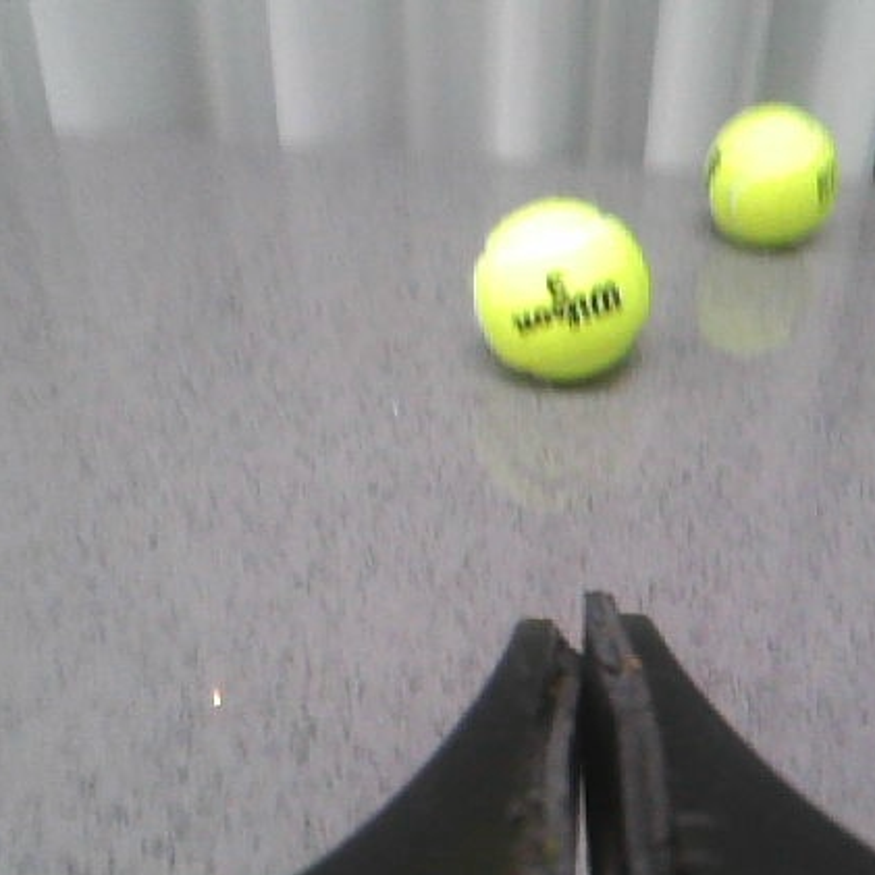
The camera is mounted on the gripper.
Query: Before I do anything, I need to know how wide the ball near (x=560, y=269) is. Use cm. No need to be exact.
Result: roughly 6 centimeters
